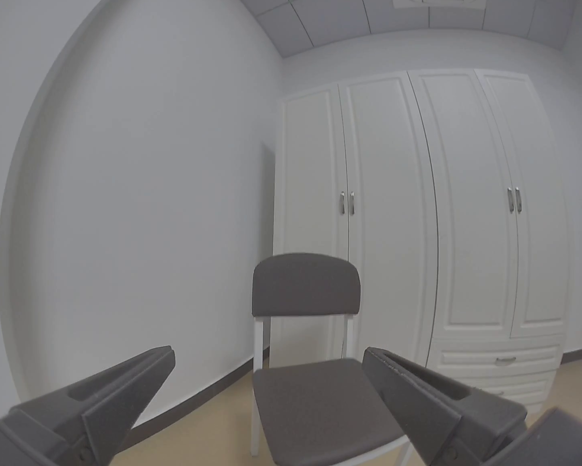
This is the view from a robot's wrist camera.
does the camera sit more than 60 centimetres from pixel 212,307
yes

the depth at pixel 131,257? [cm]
59.9 centimetres

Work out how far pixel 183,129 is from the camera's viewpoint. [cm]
82.8 centimetres

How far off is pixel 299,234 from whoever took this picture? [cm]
107.2 centimetres

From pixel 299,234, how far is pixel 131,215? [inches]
30.1 inches

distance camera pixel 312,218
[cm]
105.4 centimetres

